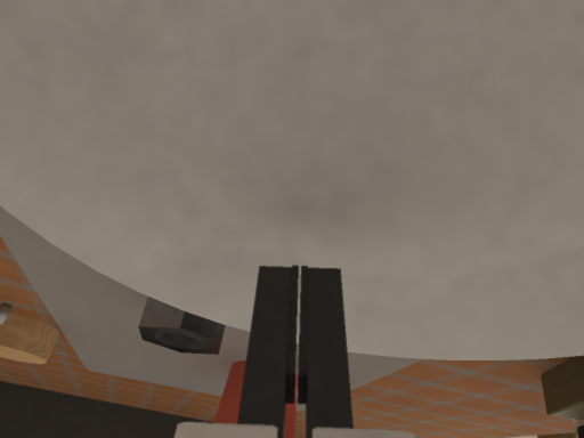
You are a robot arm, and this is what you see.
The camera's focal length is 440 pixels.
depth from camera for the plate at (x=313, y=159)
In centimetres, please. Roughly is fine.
about 11 centimetres
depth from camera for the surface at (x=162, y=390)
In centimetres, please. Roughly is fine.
about 47 centimetres
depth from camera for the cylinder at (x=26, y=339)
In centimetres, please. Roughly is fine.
about 28 centimetres
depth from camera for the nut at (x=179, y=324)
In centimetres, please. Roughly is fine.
about 19 centimetres
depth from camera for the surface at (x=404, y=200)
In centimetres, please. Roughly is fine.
about 12 centimetres
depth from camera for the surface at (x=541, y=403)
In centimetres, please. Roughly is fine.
about 30 centimetres
